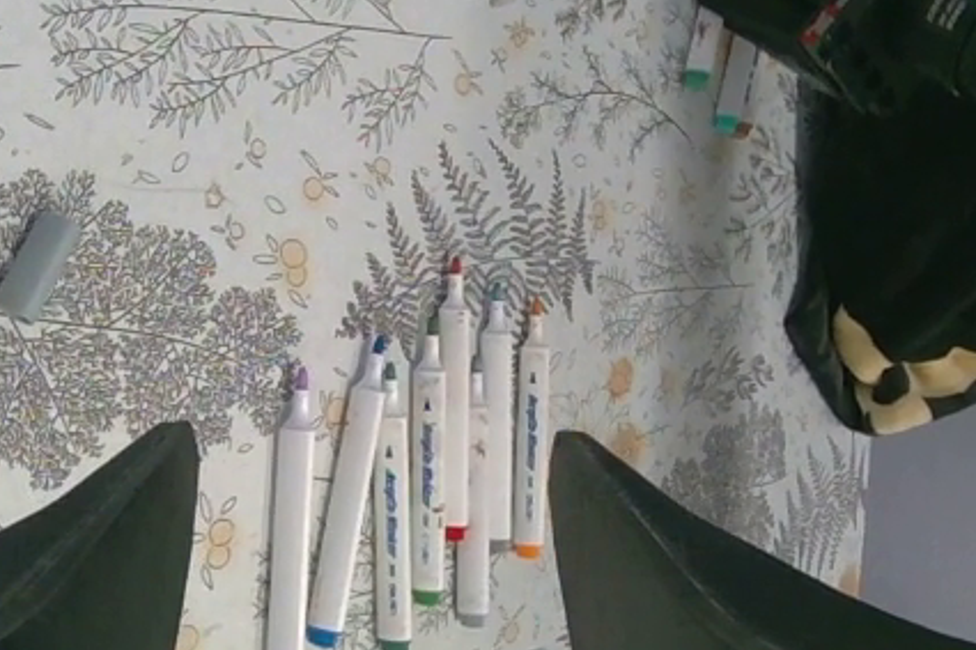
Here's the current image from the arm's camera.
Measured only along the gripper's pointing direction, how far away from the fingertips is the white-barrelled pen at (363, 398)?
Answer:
About 5.0 in.
